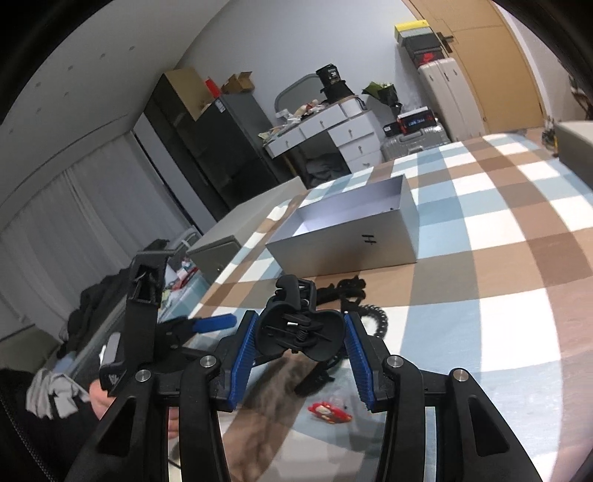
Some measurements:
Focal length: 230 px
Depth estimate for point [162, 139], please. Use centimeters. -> 232.4
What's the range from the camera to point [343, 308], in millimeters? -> 214
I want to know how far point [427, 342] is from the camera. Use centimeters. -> 14.4
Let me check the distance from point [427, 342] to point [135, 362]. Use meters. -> 0.215
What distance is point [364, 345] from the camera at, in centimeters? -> 8.5
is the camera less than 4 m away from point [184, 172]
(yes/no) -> yes
